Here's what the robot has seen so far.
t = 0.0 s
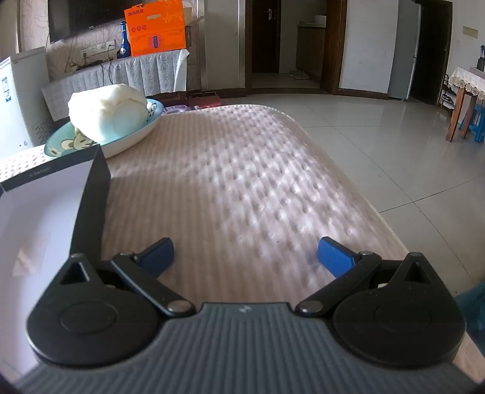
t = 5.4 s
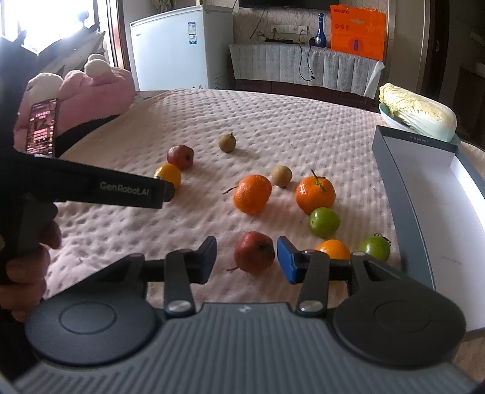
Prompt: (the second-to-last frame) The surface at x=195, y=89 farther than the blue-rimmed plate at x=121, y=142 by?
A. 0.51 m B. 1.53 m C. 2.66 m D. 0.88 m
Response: B. 1.53 m

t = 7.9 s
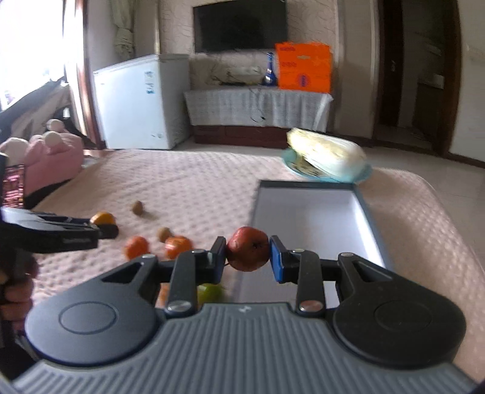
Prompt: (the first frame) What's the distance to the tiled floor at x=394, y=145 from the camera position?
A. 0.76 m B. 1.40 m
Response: B. 1.40 m

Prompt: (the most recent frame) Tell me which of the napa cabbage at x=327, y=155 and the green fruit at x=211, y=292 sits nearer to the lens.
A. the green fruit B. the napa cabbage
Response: A. the green fruit

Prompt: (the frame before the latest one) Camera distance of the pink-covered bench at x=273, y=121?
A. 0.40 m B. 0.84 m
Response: A. 0.40 m

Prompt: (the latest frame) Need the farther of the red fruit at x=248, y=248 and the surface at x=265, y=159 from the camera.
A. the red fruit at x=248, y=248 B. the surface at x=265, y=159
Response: B. the surface at x=265, y=159

